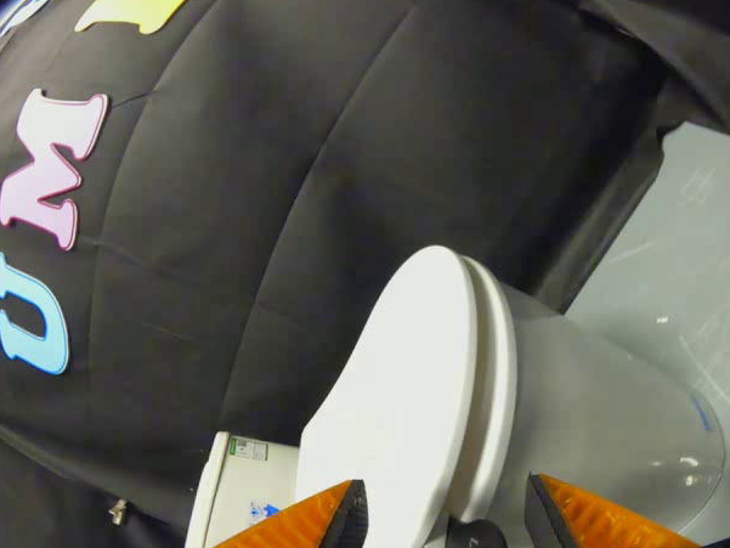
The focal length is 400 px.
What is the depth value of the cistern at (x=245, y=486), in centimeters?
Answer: Roughly 47.9 centimeters.
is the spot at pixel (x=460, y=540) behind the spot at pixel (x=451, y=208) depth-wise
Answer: no
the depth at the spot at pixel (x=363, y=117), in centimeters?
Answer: Depth: 63.7 centimeters.
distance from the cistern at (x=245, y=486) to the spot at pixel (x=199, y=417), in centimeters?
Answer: Estimated: 43.2 centimeters.
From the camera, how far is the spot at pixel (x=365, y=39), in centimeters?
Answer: Close to 58.1 centimeters.
